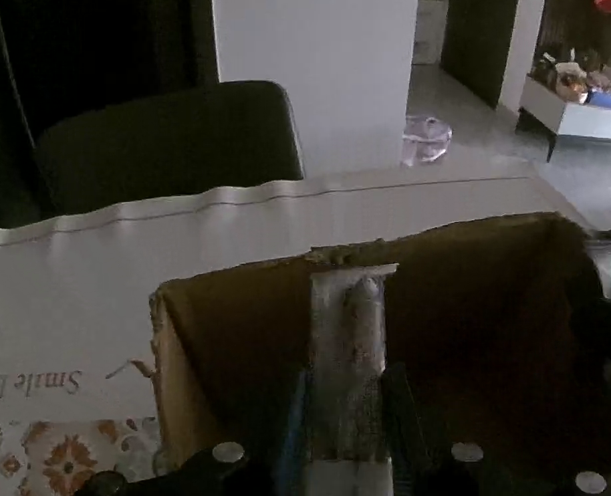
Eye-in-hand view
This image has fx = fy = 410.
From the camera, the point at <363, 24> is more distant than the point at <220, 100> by 57.7 cm.
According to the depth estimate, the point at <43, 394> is 29.2 cm from the camera.
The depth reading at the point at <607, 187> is 174.3 cm.
